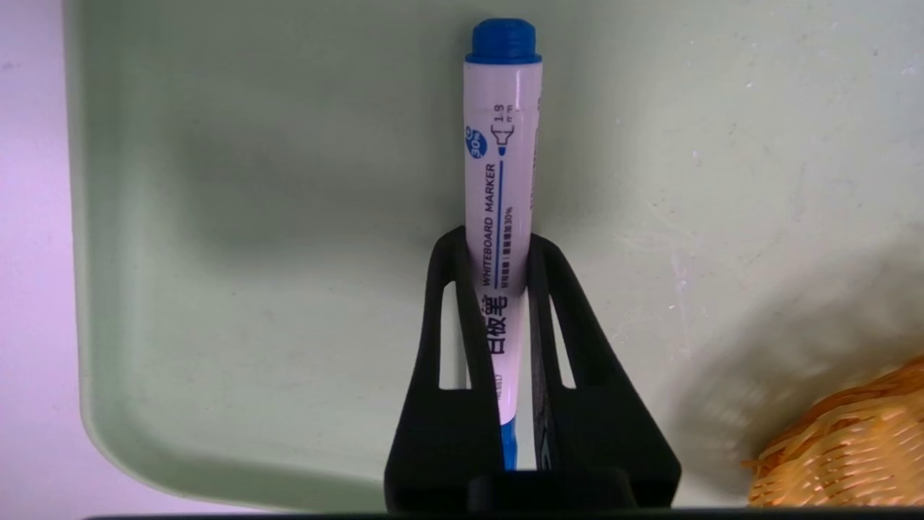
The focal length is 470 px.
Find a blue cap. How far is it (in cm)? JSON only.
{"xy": [502, 35], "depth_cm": 10.2}
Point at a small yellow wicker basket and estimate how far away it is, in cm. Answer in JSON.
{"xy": [845, 459], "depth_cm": 14.1}
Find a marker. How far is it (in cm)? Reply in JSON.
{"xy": [502, 74], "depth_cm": 11.2}
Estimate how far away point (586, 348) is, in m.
0.111
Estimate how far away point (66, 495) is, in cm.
16.4
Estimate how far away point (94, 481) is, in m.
0.162
